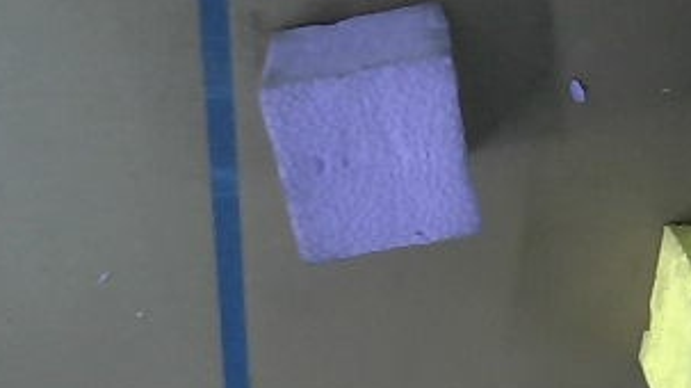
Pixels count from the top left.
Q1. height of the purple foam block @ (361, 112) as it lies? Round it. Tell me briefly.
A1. In this pose, the height of the purple foam block @ (361, 112) is 6 centimeters.

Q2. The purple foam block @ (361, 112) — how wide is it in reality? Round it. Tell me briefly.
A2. The real width of the purple foam block @ (361, 112) is roughly 5 centimeters.

